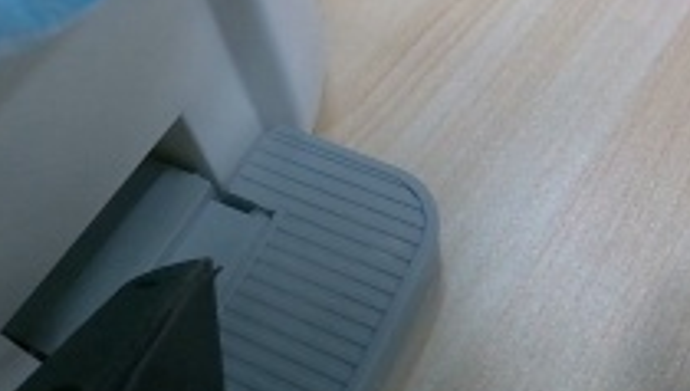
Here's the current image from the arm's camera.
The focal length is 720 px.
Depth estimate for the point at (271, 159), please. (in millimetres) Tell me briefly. The camera is 128 mm from the point at (271, 159).
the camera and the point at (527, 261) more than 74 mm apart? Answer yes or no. Yes
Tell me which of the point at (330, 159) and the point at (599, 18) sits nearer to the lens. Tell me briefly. I'd say the point at (330, 159).
